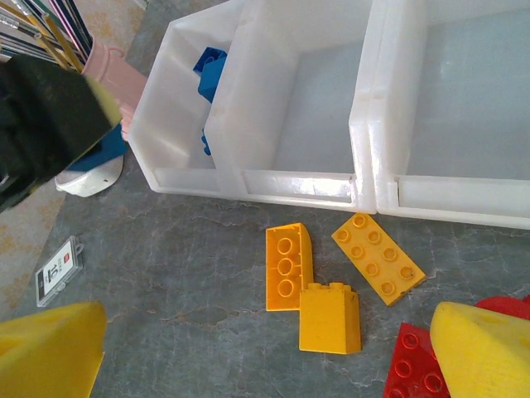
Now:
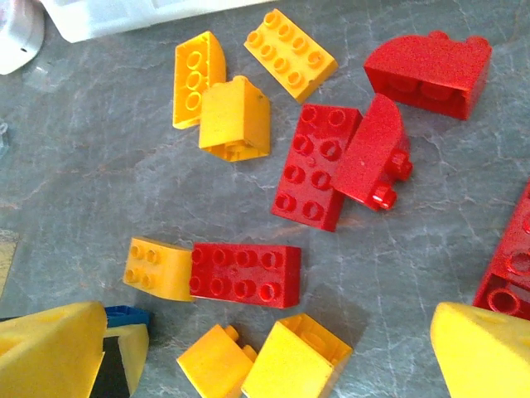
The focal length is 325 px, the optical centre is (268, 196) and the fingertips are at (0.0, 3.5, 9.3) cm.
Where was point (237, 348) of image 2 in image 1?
out of view
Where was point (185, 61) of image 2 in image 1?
[275, 245]
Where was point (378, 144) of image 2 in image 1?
out of view
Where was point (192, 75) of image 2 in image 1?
[283, 260]
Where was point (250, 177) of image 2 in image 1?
[341, 368]
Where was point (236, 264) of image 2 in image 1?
out of view
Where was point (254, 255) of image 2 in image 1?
out of view
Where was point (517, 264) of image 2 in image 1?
out of view
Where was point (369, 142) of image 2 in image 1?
out of view
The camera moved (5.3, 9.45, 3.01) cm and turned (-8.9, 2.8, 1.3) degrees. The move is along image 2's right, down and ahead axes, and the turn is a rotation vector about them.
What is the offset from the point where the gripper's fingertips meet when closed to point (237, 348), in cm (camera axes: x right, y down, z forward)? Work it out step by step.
In image 1: out of view, so can't triangulate
Depth by eye ≈ 17.7 cm
Right of the camera = (x - centre x) · depth / focal length = (237 - 268) · 17.7 / 325 = -1.7 cm
Down from the camera = (y - centre y) · depth / focal length = (348 - 196) · 17.7 / 325 = 8.3 cm
From the fingertips = (right, down, depth) - fingertips = (-1.7, 8.3, 17.7) - (0.0, 3.5, 9.3) = (-1.7, 4.8, 8.4) cm
Between the fingers? no
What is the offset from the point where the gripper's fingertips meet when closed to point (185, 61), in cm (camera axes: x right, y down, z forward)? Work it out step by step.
In image 1: (275, 245)
Lens distortion: small
Corrected for the turn = (275, 245) rotated by (8.9, -2.8, -1.3) degrees = (260, 194)
Parallax in y = 194 - 61 = 133 px
Pixels from centre = 194 - 196 = -2 px
Depth = (focal length · move down - pixels from centre · move ahead) / parallax = (325 · 9.45 - (-2) · 3.01) / 133 = (3071.25 - (-6.02)) / 133 = 3077.27 / 133 = 23.1 cm
Right of the camera = (x - centre x) · depth / focal length = (185 - 268) · 23.1 / 325 = -5.9 cm
Down from the camera = (y - centre y) · depth / focal length = (61 - 196) · 23.1 / 325 = -9.6 cm
From the fingertips = (right, down, depth) - fingertips = (-5.9, -9.6, 23.1) - (0.0, 3.5, 9.3) = (-5.9, -13.1, 13.8) cm
Between the fingers? no
